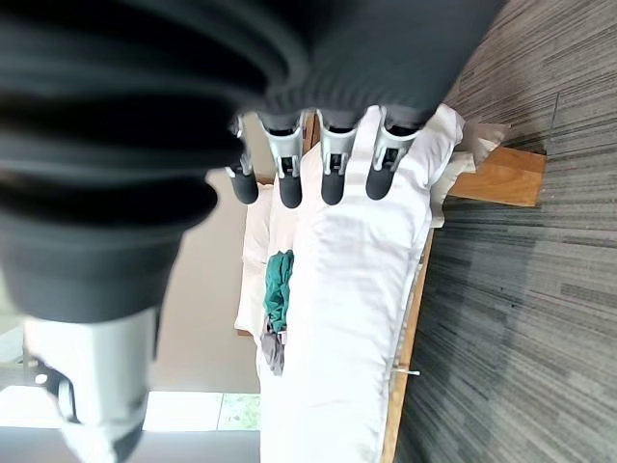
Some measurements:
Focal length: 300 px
If I'm looking through this camera, how far away is point 363,444?
Approximately 739 mm

Along the viewing direction, how far away is point 51,393?
Approximately 83 mm

If I'm looking through this camera, how far away is point 483,53?
Approximately 895 mm

Give me the depth of point 451,236.
Approximately 964 mm

Of the two, point 515,66 and point 244,265, which one is farther back?
Point 244,265

Work out how far point 285,172 is from the camera's viewpoint.
Approximately 154 mm

